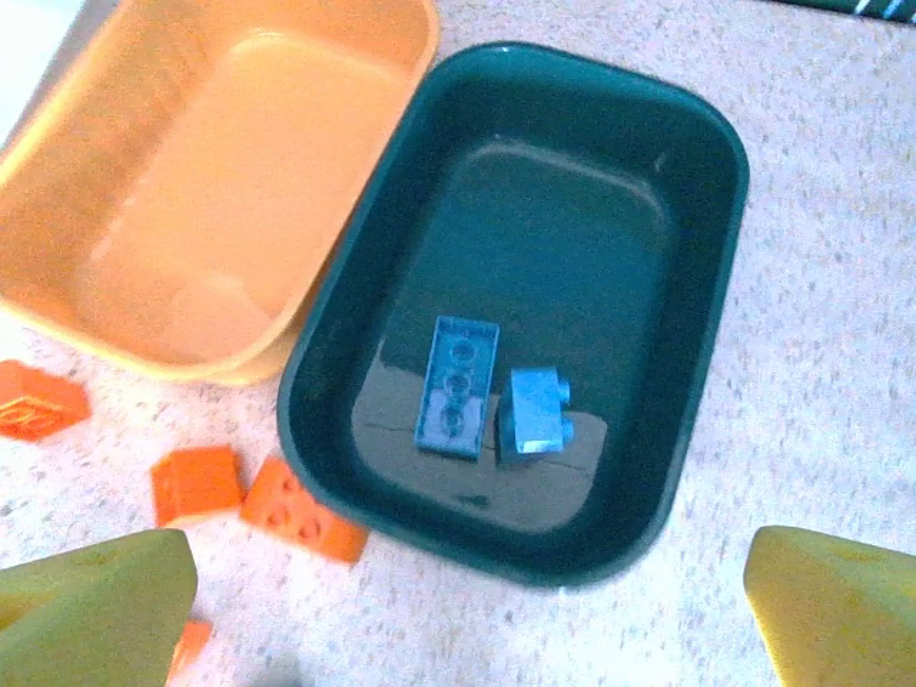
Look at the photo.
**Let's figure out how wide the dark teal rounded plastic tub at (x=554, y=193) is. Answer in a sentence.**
The span of the dark teal rounded plastic tub at (x=554, y=193) from edge to edge is 16.3 cm.

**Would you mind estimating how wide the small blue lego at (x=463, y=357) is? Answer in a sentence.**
A gripper closing on the small blue lego at (x=463, y=357) needs an opening of about 3.1 cm.

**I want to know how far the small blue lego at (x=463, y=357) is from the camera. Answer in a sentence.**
The camera is separated from the small blue lego at (x=463, y=357) by 27.7 cm.

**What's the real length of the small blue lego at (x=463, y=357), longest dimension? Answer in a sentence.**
The maximum extent of the small blue lego at (x=463, y=357) is roughly 6.5 cm.

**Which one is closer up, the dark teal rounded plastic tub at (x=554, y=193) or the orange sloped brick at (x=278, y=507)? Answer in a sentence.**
Of the orange sloped brick at (x=278, y=507) and the dark teal rounded plastic tub at (x=554, y=193), the one nearer the lens is the orange sloped brick.

